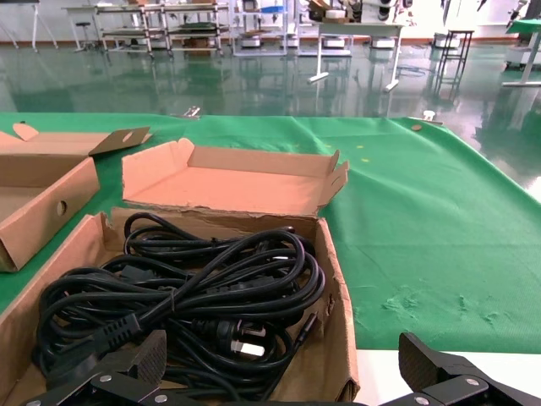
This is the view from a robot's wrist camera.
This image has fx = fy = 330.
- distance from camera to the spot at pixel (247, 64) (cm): 429
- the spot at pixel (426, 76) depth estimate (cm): 372
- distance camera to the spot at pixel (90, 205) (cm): 44
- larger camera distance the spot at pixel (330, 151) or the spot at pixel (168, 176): spot at pixel (330, 151)
